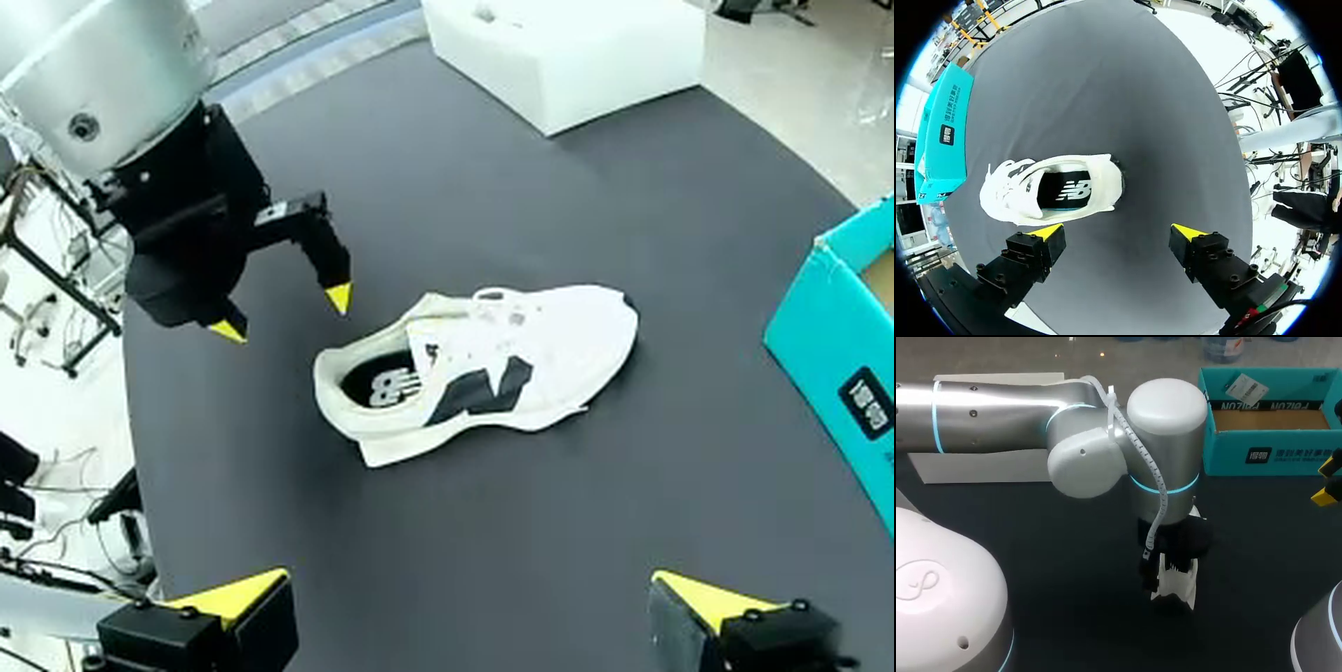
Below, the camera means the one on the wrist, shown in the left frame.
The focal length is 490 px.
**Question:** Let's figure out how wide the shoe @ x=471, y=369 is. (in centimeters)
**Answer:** 11.2 cm

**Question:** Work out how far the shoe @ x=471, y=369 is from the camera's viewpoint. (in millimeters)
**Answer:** 386 mm

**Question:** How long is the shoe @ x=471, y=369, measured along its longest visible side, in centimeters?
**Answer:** 28.6 cm

